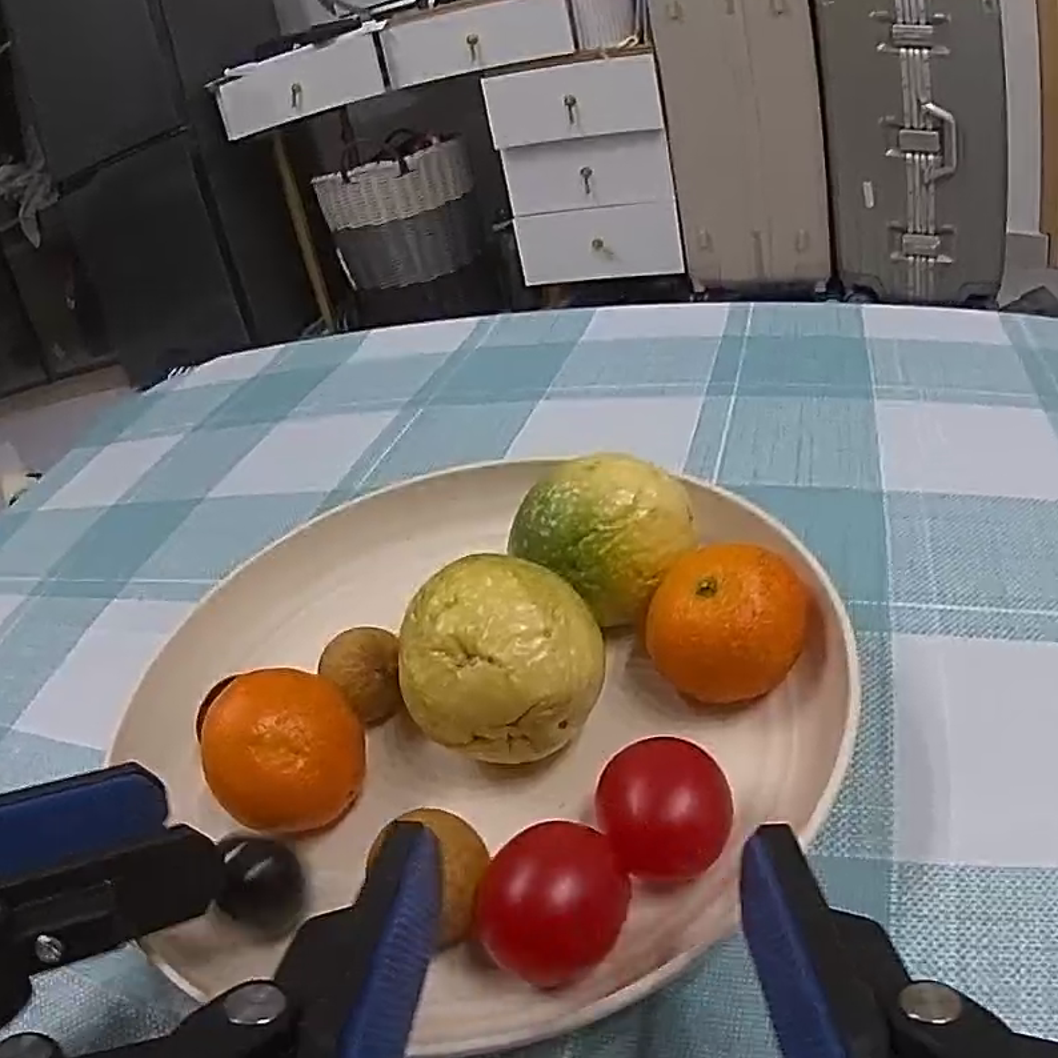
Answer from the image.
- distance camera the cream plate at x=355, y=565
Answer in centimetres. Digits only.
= 26.6
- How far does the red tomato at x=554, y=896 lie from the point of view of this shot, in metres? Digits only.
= 0.143
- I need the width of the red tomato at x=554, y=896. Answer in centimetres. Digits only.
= 2.7
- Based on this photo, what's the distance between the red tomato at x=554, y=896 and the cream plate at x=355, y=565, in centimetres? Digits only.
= 16.0
